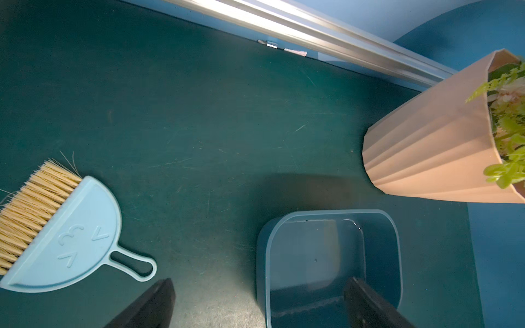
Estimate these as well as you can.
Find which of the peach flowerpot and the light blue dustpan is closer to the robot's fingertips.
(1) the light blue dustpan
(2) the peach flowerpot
1
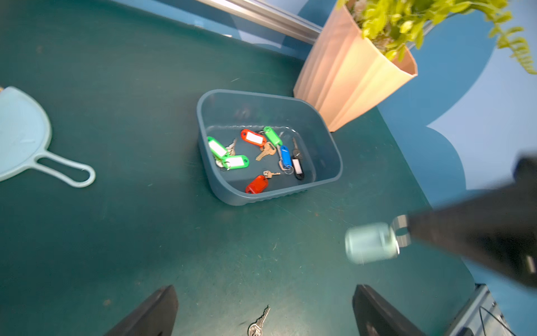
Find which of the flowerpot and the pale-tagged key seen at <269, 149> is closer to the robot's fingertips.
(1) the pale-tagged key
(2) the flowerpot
1
